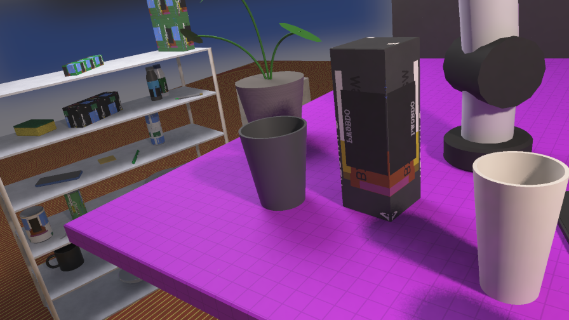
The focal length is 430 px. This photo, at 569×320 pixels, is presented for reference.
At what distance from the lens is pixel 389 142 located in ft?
1.481

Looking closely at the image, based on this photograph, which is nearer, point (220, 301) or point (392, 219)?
point (220, 301)

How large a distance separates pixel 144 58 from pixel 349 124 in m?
1.311

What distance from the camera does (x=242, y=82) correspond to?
30.04 inches

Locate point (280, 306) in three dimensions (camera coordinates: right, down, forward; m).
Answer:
(-0.004, 0.130, 0.384)

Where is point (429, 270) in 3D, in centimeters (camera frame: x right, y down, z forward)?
(13.6, 10.3, 40.3)

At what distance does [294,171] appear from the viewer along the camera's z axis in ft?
1.714

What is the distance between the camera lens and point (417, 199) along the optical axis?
52.2cm

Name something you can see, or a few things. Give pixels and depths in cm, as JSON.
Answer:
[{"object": "cup", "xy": [277, 160], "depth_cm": 50.7}, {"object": "box", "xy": [378, 123], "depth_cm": 44.9}]

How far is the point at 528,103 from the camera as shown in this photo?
80.0cm

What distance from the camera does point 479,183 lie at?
328 mm

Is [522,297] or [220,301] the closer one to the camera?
[522,297]

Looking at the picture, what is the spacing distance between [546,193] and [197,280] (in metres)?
0.316

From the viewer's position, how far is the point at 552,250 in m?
0.407

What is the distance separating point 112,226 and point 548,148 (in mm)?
608

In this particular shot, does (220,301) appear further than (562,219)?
No

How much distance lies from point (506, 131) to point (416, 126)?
0.159 meters

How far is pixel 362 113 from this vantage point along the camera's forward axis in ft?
1.505
